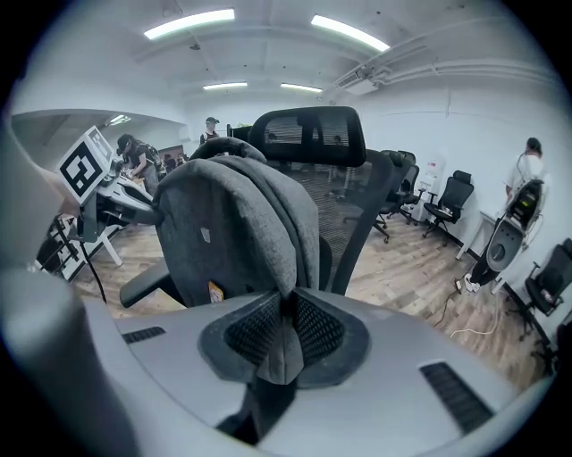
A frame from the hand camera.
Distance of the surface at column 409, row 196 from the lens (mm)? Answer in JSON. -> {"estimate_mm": 1785}
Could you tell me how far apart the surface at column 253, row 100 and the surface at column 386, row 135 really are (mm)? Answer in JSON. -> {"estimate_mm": 4493}
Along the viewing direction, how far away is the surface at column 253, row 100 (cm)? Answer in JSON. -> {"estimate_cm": 375.2}
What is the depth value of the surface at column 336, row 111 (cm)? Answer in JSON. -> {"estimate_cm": 32.2}
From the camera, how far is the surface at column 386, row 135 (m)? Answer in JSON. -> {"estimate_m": 2.620}
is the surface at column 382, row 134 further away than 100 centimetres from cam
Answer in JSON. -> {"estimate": true}
